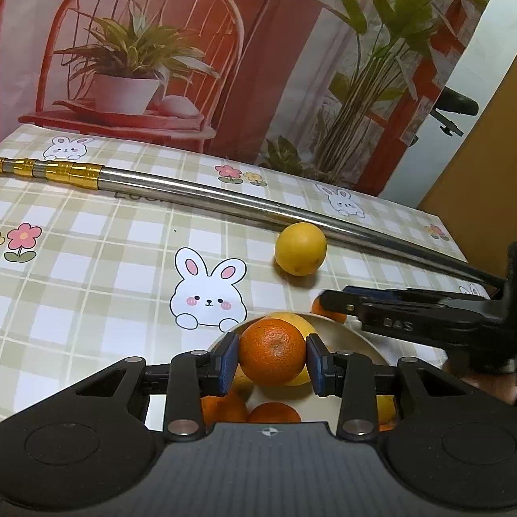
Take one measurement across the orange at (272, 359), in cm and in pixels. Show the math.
True size ≈ 3.3 cm
Opposite edges: (272, 318), (272, 385)
Size in pixels = 385 - 318 = 67 px
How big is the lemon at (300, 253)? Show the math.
True size ≈ 5.6 cm
Opposite edges: (300, 222), (300, 275)
Size in pixels = 275 - 222 = 53 px
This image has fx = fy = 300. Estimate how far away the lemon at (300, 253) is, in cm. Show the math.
Depth = focal length * true size / size in pixels = 300 * 5.6 / 53 = 31.7 cm
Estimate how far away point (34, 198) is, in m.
0.26
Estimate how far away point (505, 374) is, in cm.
15.8
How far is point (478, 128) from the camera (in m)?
0.50
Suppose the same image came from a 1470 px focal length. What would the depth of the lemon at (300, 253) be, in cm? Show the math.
Depth = focal length * true size / size in pixels = 1470 * 5.6 / 53 = 155.3 cm
